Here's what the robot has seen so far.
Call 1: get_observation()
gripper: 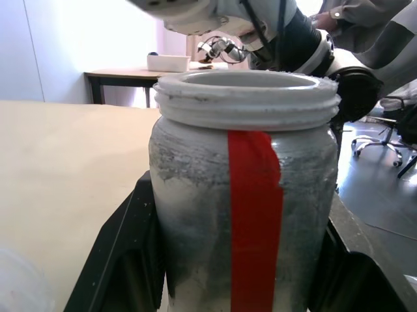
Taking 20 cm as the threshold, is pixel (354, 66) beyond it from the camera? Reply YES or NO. YES
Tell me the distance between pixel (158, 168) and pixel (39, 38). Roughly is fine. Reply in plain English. The distance from pixel (158, 168) to pixel (39, 38) is 104 cm.
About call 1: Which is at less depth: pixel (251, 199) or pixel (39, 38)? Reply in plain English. Measured from the camera, the closer of pixel (251, 199) and pixel (39, 38) is pixel (251, 199).
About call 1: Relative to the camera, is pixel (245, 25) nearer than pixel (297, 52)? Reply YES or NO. YES
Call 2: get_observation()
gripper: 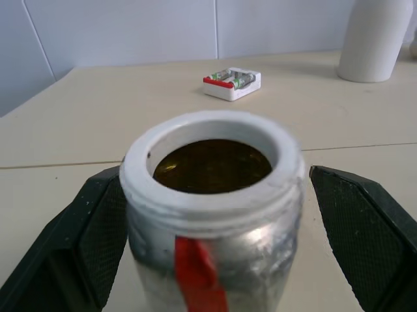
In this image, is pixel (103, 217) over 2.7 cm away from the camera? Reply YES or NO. YES
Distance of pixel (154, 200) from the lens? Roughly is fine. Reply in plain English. In camera coordinates, pixel (154, 200) has a depth of 6 cm.
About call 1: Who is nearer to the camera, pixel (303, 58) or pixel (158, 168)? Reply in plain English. Comparing pixel (303, 58) and pixel (158, 168), the smaller distance from the camera belongs to pixel (158, 168).
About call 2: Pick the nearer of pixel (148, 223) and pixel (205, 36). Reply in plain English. Of pixel (148, 223) and pixel (205, 36), the camera is closer to pixel (148, 223).
